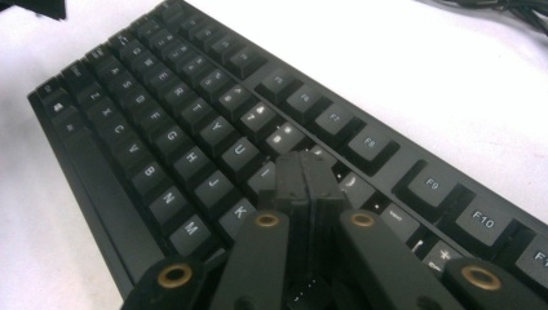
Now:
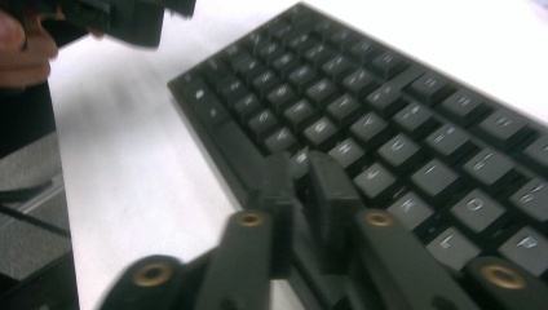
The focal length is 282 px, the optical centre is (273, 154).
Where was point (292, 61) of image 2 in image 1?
[155, 64]
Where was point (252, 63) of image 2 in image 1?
[116, 70]
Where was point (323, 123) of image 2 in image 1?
[176, 130]
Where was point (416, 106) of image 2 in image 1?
[262, 106]
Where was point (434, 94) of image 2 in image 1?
[282, 91]
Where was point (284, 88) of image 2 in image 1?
[144, 94]
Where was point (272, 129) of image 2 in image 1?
[126, 142]
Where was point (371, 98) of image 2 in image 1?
[222, 100]
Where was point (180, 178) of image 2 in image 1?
[41, 203]
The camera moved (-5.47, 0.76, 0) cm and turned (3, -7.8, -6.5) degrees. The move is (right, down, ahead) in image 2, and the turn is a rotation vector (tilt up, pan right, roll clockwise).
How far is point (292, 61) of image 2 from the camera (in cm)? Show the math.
Match in image 1: (155, 64)
Lens distortion: small
Corrected for the turn = (155, 64) rotated by (-3, 7.8, 6.5) degrees = (209, 74)
Parallax in x = 209 - 292 = -83 px
Pixels from centre = 209 - 273 = -64 px
Depth = (focal length · move right - pixels from centre · move ahead) / parallax = (282 · (-5.47) - (-64) · 0) / (-83) = (-1542.54 - 0) / (-83) = -1542.54 / (-83) = 18.6 cm
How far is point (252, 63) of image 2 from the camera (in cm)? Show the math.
Match in image 1: (116, 70)
Lens distortion: small
Corrected for the turn = (116, 70) rotated by (-3, 7.8, 6.5) degrees = (173, 77)
Parallax in x = 173 - 252 = -79 px
Pixels from centre = 173 - 273 = -100 px
Depth = (focal length · move right - pixels from centre · move ahead) / parallax = (282 · (-5.47) - (-100) · 0) / (-79) = (-1542.54 - 0) / (-79) = -1542.54 / (-79) = 19.5 cm
